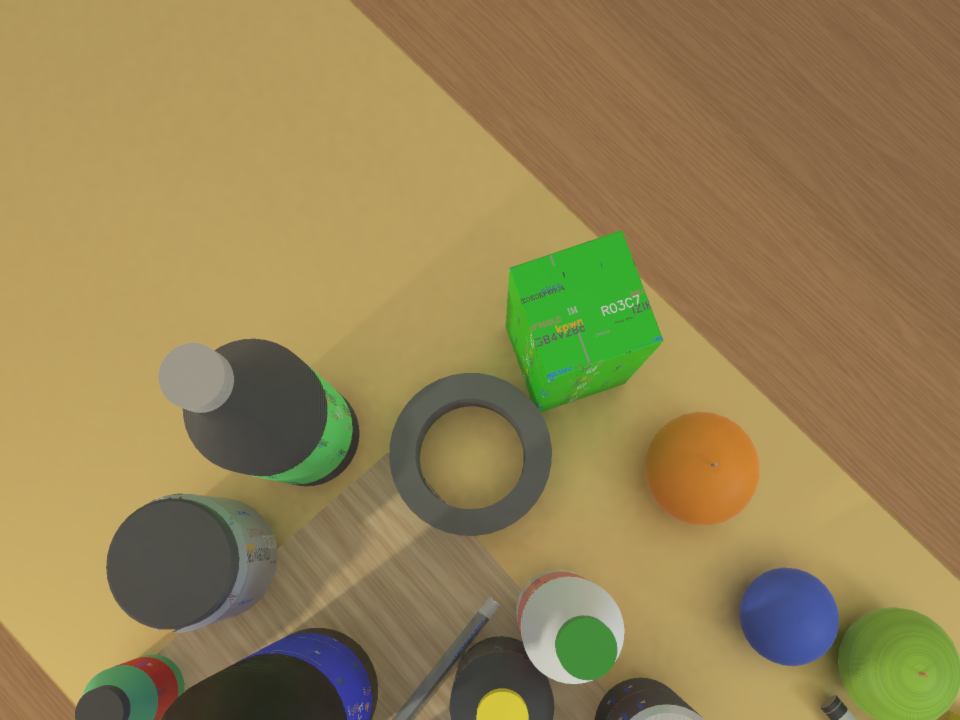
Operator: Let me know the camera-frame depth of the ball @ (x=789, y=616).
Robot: 68.1 centimetres
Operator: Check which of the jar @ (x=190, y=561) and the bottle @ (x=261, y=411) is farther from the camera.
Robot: The jar
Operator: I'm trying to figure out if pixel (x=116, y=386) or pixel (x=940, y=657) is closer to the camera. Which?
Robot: Pixel (x=940, y=657)
